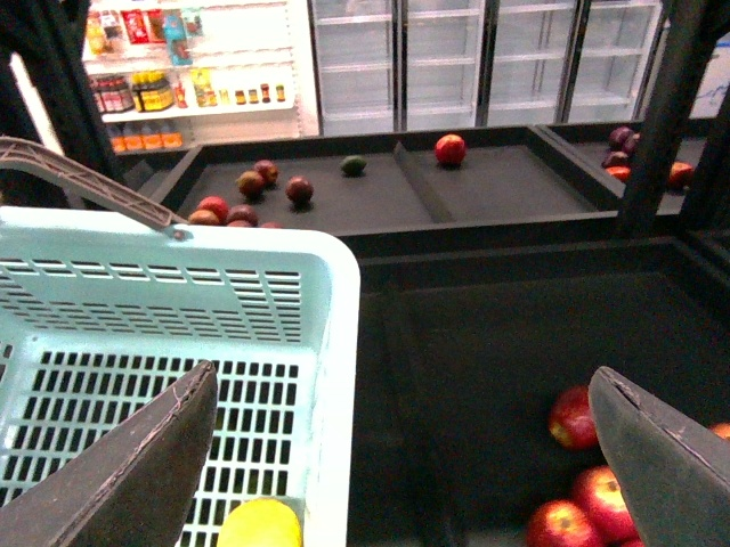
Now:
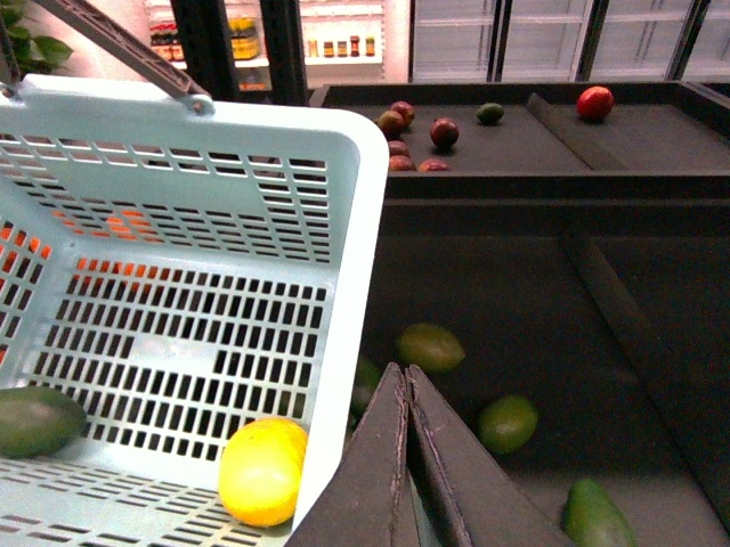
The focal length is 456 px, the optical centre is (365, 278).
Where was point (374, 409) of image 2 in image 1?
on the gripper
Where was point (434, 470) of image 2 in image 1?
on the gripper
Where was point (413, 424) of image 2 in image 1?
on the gripper
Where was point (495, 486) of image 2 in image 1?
on the gripper
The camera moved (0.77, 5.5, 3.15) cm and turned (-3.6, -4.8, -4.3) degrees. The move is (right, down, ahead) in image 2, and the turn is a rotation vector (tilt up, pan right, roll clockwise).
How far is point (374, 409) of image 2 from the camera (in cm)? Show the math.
Same point in image 1: it moves with the camera, so can't triangulate
Depth ≈ 8.1 cm
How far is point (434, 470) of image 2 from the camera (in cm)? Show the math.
Same point in image 1: it moves with the camera, so can't triangulate
Depth ≈ 7.2 cm
